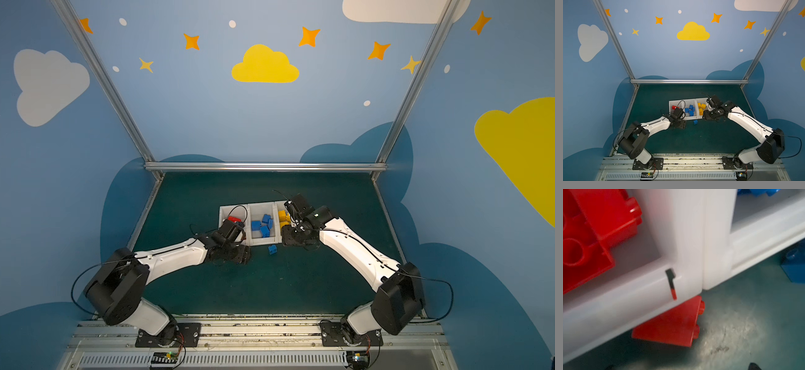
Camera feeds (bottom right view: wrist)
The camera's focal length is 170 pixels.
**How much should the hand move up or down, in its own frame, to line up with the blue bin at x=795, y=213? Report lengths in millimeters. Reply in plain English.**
Move 74 mm up.

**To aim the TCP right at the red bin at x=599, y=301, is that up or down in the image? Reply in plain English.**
Camera frame says up.

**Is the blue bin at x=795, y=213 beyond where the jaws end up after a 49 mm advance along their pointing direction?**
no

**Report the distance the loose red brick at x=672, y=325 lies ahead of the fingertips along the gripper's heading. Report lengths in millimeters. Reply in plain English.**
19 mm more.

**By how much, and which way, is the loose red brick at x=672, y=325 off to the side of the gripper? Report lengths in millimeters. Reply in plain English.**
It comes to 4 mm left.

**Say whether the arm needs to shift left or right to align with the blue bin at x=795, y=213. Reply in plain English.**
Hmm, right.

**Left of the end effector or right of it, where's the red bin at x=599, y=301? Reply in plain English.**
I'd say left.

